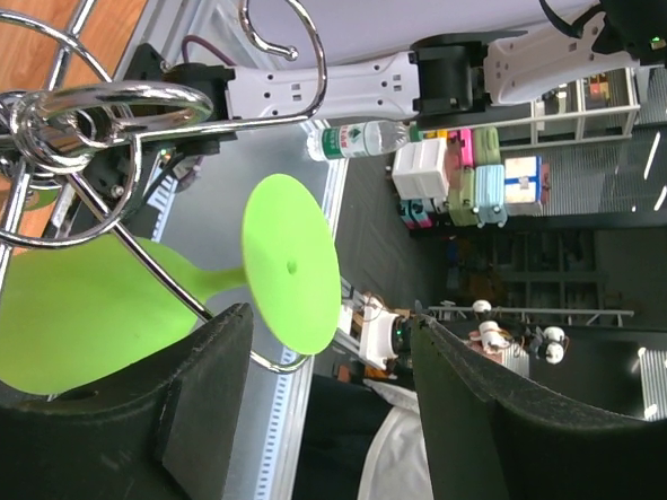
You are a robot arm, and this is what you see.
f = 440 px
The distance between the lens and the green bowl at <64, 323> is 19 cm.
The camera sees the spot at <168, 207> at a depth of 56 cm.
The spot at <570, 172> appears at a camera distance of 407 cm.
Measured from the camera, the foot disc at <290, 261> is 18 cm away.
Relative to the camera, the spot at <212, 6> sits at a depth of 65 cm.
In this image, the depth of the spot at <209, 347> is roughly 10 cm.
From the camera's viewpoint, the farther of the spot at <303, 102> and the spot at <665, 362> is the spot at <665, 362>.
Seen from the camera, the spot at <156, 385> lies at a depth of 8 cm.
